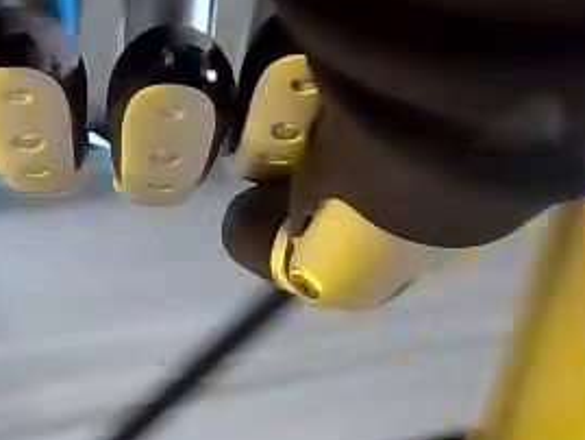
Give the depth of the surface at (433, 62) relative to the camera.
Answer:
6.2 cm
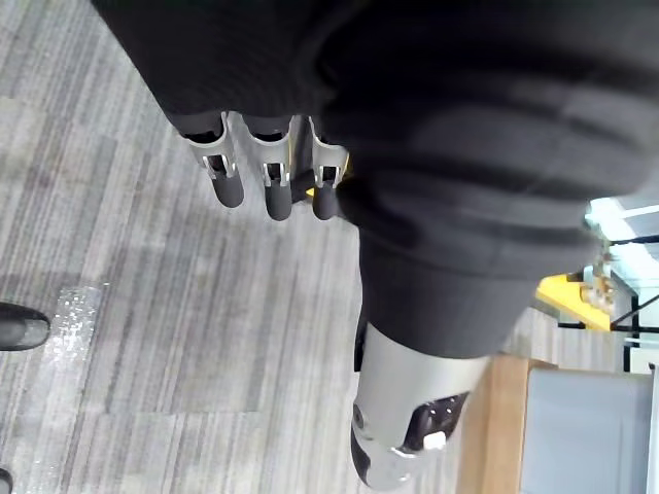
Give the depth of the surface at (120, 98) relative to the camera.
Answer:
56.3 cm
